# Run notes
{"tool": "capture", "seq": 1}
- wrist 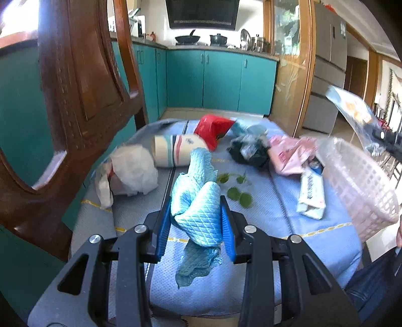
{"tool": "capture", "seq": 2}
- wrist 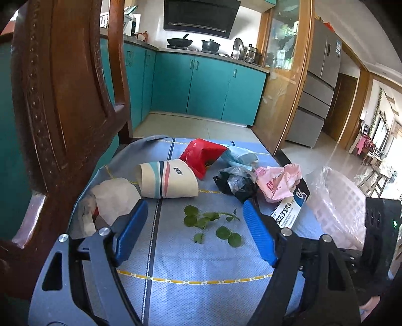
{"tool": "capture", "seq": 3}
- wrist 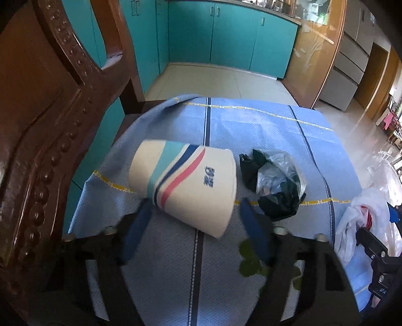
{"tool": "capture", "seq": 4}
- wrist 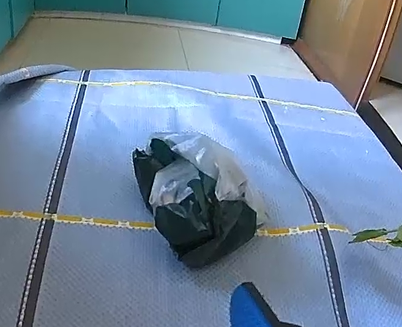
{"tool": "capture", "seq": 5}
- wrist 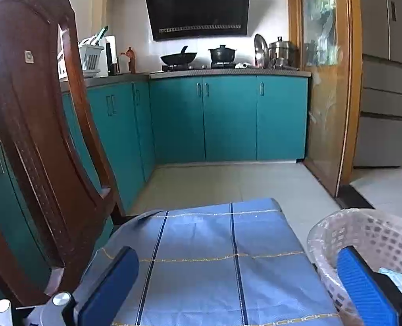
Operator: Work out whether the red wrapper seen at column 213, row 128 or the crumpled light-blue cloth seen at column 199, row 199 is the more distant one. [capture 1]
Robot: The red wrapper.
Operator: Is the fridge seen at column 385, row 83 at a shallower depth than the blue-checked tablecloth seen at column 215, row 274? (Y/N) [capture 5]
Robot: N.
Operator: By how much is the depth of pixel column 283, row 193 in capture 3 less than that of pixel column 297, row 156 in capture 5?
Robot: 189 cm.
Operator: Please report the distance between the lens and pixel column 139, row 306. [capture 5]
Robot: 34 cm.
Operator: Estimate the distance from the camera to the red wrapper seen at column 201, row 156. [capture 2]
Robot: 29 cm.
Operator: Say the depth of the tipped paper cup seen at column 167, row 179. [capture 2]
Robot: 23 cm.
